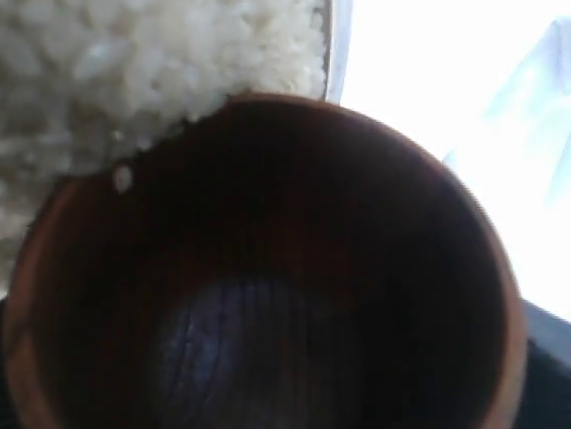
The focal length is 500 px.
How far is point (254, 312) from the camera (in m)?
0.12
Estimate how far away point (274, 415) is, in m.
0.11
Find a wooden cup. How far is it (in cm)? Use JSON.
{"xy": [258, 287], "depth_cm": 12.3}
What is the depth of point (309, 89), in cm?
10.8
